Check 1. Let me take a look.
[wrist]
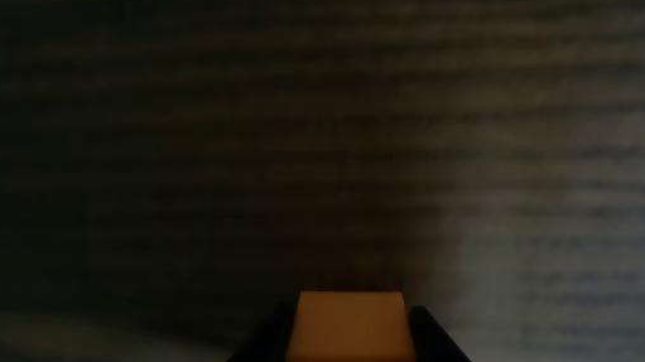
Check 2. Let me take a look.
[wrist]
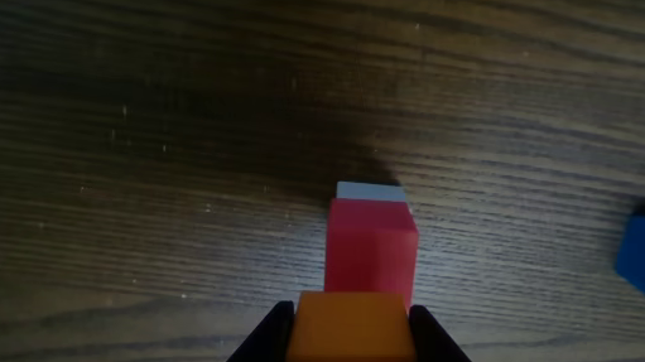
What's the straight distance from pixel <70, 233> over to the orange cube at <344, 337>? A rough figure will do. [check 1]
Approx. 7 cm.

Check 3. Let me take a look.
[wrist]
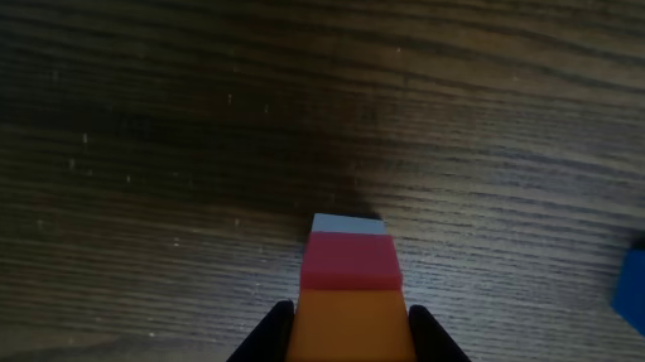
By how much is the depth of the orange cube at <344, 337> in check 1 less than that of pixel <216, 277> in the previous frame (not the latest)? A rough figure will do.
10 cm.

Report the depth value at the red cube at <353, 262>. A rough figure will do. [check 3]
Approx. 11 cm.

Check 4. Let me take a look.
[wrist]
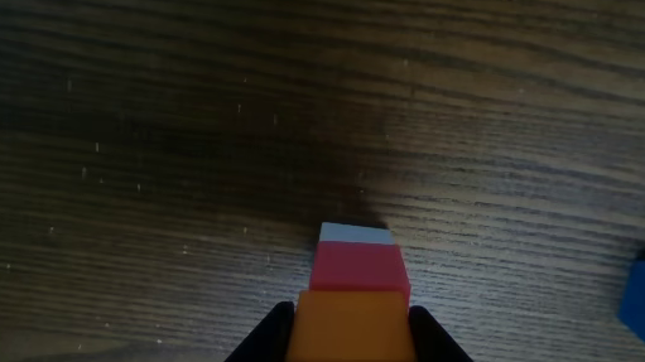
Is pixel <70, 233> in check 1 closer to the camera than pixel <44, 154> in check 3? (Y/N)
Y.

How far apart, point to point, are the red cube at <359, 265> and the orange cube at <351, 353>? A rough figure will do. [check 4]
Approx. 4 cm.

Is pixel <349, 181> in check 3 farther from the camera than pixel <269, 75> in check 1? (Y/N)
Y.

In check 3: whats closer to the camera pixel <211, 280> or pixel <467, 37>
Pixel <467, 37>.

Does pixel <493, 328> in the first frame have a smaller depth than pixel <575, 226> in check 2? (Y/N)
Y.

